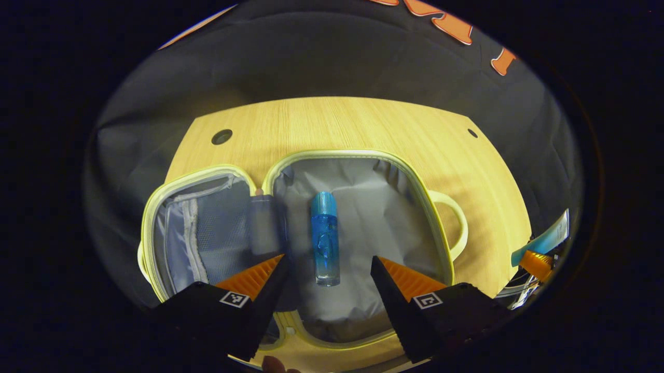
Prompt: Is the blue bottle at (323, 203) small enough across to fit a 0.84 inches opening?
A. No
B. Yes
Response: A

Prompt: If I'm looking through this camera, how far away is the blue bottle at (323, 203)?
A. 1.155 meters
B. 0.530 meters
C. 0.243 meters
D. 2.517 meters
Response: C

